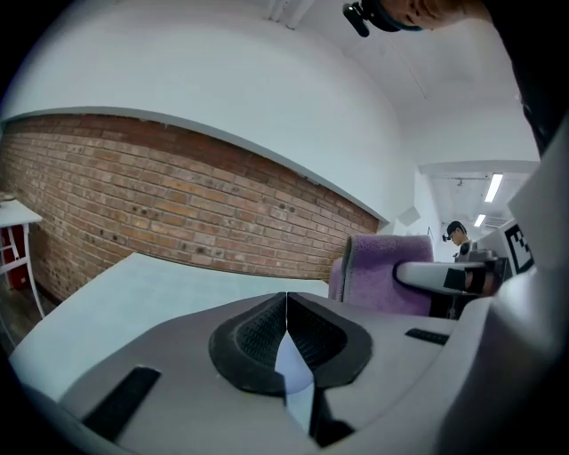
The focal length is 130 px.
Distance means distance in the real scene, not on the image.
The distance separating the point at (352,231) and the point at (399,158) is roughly 44.0 inches.
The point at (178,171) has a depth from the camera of 20.8 inches.
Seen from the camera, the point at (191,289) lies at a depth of 16.6 inches.
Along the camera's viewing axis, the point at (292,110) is 23.5 inches out.
